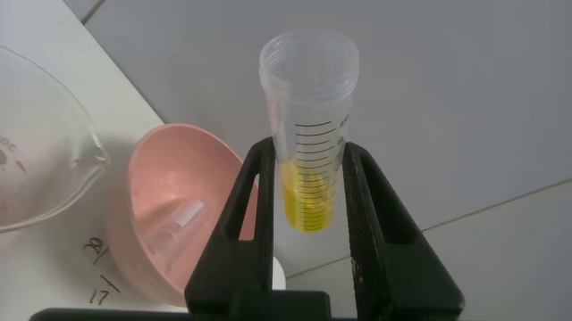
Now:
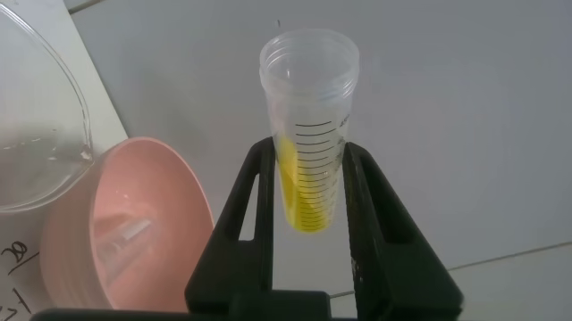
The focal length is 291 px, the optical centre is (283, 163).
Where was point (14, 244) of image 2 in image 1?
[91, 240]
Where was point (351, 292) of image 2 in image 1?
hidden
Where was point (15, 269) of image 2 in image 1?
[98, 260]
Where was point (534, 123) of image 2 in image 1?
out of view
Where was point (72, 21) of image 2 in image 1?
[88, 30]
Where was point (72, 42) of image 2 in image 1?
[93, 50]
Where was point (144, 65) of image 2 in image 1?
[159, 53]
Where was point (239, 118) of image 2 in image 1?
[261, 81]
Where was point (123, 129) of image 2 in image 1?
[161, 120]
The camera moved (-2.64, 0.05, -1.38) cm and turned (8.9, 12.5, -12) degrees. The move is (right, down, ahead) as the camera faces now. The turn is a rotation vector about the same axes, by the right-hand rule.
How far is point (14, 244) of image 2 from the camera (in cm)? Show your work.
In image 1: (91, 240)
Lens distortion: small
Without the rotation = (91, 240) rotated by (-8.9, -12.5, 12) degrees = (-53, 251)
Parallax in x = -53 - 14 = -67 px
Pixels from centre = -53 - 283 = -336 px
Depth = (focal length * move right - pixels from centre * move ahead) / parallax = (291 * (-2.64) - (-336) * (-1.38)) / (-67) = (-768.24 - 463.68) / (-67) = -1231.92 / (-67) = 18.4 cm
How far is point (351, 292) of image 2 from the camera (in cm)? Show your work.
In image 1: hidden, so can't triangulate
Estimated depth ≈ 36.8 cm
